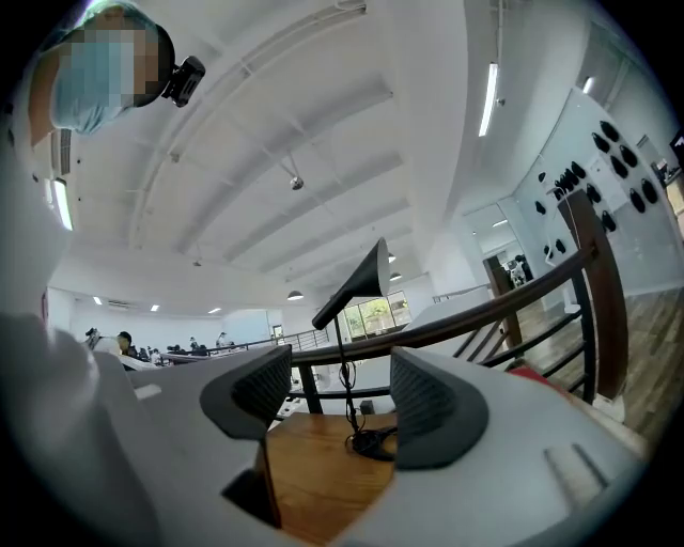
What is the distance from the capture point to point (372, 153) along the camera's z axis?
2.90m

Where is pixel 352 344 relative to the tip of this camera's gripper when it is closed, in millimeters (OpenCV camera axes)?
(76, 312, 624)

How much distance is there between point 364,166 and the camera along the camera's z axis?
3.20 metres

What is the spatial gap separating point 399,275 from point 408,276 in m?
0.48

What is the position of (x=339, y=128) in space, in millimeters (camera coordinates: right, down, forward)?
(27, -2373, 2254)

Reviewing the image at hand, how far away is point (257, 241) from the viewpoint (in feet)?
15.22

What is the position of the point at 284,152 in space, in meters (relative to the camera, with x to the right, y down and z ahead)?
(-0.923, -2.027, 2.404)

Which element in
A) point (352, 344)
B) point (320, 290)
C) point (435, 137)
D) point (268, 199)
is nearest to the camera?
point (352, 344)

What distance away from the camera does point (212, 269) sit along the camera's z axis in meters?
4.80

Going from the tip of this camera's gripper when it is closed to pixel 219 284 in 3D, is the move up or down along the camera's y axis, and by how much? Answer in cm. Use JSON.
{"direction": "down", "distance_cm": 53.1}

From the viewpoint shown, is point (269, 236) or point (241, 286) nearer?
point (269, 236)

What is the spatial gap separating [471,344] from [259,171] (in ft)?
14.26

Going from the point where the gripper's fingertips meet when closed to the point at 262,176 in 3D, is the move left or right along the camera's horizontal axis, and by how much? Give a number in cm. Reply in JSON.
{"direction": "left", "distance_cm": 146.4}

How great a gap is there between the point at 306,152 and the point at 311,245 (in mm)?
3201

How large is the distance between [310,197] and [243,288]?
14.119 feet

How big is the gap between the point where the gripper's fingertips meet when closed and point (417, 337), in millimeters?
652

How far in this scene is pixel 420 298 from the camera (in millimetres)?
6654

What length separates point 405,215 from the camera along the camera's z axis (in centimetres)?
490.6

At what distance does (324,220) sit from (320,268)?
8.027 feet

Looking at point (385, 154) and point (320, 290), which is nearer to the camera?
point (385, 154)

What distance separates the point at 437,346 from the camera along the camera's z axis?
66.73 inches

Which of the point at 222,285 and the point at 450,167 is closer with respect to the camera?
the point at 450,167

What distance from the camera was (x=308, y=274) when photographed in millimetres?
6669

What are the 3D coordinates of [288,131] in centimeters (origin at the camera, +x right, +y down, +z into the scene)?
(-79.8, -219.3, 209.1)

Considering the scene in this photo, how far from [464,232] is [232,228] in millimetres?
5520

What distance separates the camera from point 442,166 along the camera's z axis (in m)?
1.73

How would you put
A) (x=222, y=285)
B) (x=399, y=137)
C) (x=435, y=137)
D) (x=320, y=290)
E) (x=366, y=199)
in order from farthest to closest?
(x=320, y=290) → (x=222, y=285) → (x=366, y=199) → (x=399, y=137) → (x=435, y=137)
